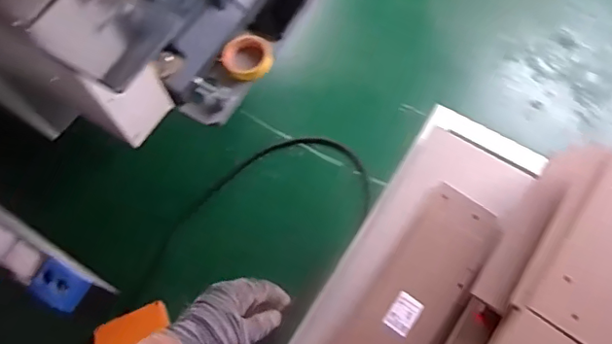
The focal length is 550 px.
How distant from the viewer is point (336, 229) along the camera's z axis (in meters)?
1.661

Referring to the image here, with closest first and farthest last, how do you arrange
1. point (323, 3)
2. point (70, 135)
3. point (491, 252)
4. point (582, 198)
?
point (582, 198) → point (491, 252) → point (70, 135) → point (323, 3)

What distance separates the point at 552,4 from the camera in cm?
207.9

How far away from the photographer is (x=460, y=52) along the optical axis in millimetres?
2326

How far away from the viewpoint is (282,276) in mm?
1652

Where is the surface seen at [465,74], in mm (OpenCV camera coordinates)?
(695, -425, 2348)

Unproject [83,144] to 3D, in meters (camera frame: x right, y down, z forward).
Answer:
(-0.651, -0.082, 1.605)

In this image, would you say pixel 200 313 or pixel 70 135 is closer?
pixel 200 313

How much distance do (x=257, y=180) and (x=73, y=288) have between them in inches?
44.75

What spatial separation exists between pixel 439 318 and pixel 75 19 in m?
0.751

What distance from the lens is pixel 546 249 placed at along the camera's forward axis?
80.1cm

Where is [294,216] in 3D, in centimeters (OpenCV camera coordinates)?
(-3.4, 13.5, 169.0)

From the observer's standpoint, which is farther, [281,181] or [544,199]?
[281,181]

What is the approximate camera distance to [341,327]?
0.933 meters

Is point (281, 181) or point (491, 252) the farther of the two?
point (281, 181)

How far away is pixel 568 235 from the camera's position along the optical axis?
78.8 cm

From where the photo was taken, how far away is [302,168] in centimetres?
170.5

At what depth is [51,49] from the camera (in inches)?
32.85

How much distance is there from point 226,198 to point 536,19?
1.410m

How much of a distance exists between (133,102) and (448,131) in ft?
1.957

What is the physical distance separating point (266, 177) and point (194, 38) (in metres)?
0.737

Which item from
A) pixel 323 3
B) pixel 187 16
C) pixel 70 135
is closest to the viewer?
pixel 187 16

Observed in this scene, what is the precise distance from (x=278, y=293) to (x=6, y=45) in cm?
113.2
